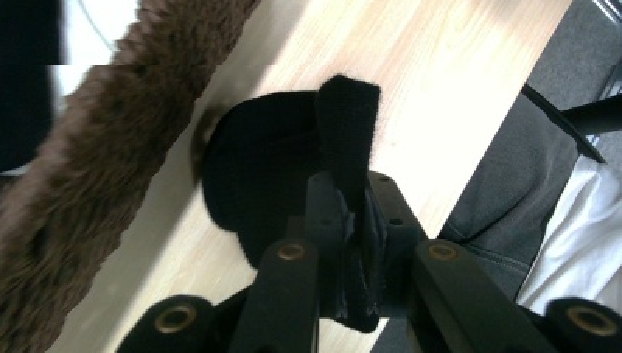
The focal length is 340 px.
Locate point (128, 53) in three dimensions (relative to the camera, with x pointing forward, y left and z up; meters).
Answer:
(0.081, 0.044, 0.029)

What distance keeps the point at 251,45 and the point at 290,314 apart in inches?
7.20

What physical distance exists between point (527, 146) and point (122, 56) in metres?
0.40

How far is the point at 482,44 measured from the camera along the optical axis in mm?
248

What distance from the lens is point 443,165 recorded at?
24.8cm

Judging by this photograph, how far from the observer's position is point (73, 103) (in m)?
0.08

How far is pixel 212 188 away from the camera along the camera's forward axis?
199 mm

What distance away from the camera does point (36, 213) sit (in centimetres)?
8.0

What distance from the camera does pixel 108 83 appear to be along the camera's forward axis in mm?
80

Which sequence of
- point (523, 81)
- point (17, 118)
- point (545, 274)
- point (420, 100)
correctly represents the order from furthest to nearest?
point (545, 274) → point (523, 81) → point (420, 100) → point (17, 118)

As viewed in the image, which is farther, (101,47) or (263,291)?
(101,47)

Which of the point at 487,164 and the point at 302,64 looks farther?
the point at 487,164

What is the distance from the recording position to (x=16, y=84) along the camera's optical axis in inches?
5.79

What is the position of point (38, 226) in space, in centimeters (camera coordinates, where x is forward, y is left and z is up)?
(8.3, 6.7, -1.2)

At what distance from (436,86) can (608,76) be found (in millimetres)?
1343

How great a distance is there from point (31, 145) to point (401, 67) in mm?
214

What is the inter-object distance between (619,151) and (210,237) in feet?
5.01

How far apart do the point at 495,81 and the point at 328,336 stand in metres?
0.23

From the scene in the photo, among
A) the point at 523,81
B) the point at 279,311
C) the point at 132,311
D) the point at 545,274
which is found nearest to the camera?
the point at 279,311

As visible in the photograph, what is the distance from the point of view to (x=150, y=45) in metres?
0.09

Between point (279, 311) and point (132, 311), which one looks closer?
point (279, 311)

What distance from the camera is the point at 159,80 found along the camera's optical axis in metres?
0.11

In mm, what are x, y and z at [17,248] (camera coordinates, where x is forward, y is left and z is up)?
(80, 69, -17)
